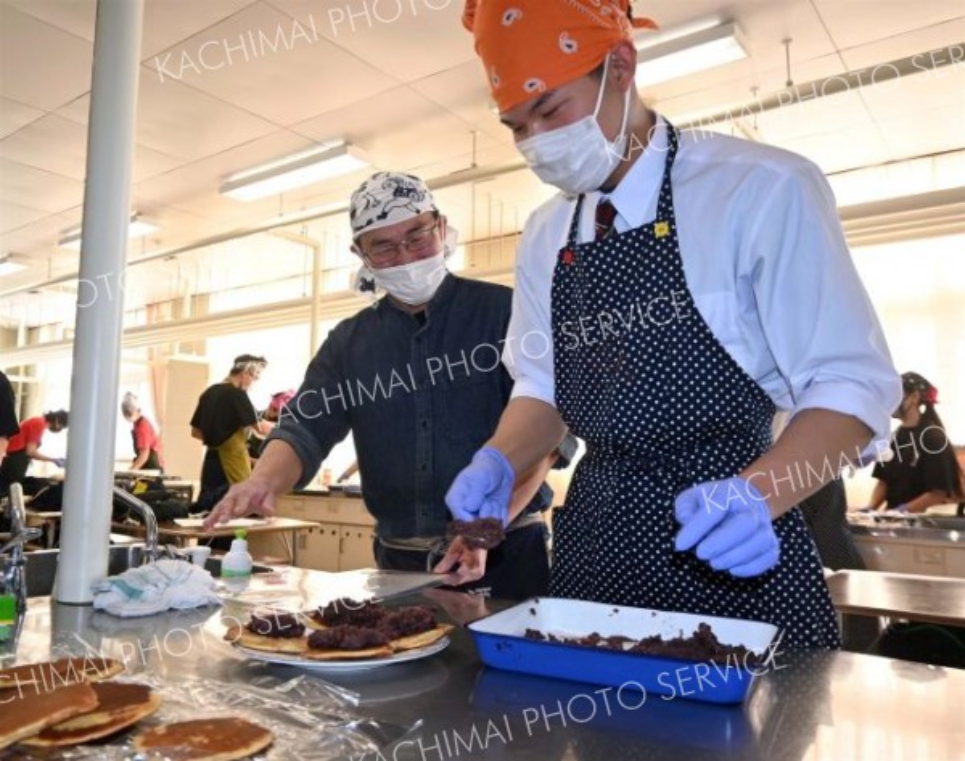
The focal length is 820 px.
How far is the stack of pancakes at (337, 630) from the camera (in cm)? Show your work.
Edges: (227, 630), (451, 630)
True size ≈ 32.5 cm
Size in pixels = 451 − 227 = 224 px
Distance = focal length × true size / size in pixels = 820 × 32.5 / 224 = 119.0 cm
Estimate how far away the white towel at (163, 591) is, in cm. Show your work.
Edges: (92, 603), (217, 584)
True size ≈ 23.9 cm
Size in pixels = √((217 − 92)² + (603 − 584)²) = 126 px
Distance = focal length × true size / size in pixels = 820 × 23.9 / 126 = 155.5 cm
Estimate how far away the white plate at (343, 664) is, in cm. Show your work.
Edges: (234, 652), (451, 641)
True size ≈ 29.5 cm
Size in pixels = √((451 − 234)² + (652 − 641)²) = 217 px
Distance = focal length × true size / size in pixels = 820 × 29.5 / 217 = 111.5 cm
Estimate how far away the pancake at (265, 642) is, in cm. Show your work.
Edges: (225, 635), (307, 649)
True size ≈ 11.6 cm
Size in pixels = √((307 − 225)² + (649 − 635)²) = 83 px
Distance = focal length × true size / size in pixels = 820 × 11.6 / 83 = 114.6 cm
